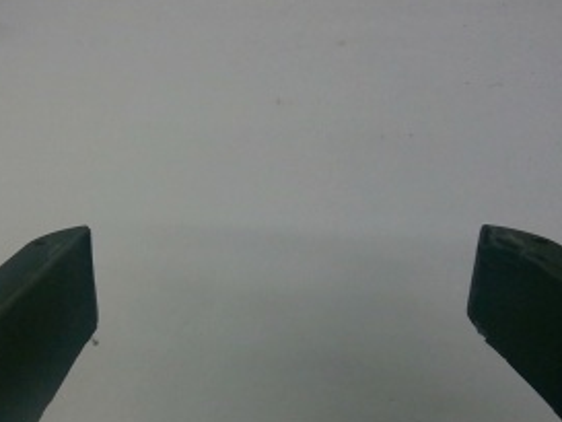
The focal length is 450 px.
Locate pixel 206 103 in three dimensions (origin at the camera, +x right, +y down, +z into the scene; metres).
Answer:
(-0.038, -0.054, 0.224)

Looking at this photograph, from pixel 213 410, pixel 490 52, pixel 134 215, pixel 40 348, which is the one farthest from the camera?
pixel 490 52

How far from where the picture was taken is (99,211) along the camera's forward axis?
191 millimetres

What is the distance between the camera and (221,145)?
0.21 m

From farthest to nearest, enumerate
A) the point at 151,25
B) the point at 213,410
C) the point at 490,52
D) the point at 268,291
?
the point at 151,25 > the point at 490,52 > the point at 268,291 > the point at 213,410

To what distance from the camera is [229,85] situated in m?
0.23

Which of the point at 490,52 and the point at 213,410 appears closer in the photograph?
the point at 213,410

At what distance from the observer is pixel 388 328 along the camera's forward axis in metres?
0.15

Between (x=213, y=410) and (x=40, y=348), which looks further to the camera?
(x=213, y=410)

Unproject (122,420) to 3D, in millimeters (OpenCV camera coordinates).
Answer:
(-52, 69, 141)

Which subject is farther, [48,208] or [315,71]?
[315,71]

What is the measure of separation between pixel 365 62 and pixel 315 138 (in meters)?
0.06

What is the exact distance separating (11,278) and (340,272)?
119 millimetres

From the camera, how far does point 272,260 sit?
17.2 centimetres

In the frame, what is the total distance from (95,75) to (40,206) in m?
0.09

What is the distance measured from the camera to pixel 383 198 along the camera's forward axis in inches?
7.27

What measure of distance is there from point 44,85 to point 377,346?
0.22m

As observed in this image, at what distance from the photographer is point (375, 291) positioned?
16.2 centimetres

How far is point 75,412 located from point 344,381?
0.09 meters

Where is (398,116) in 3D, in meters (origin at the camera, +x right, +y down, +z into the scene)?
(0.053, -0.043, 0.209)

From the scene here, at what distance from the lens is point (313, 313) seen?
15.9cm

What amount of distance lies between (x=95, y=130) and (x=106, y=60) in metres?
0.06

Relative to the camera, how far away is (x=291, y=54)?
240mm
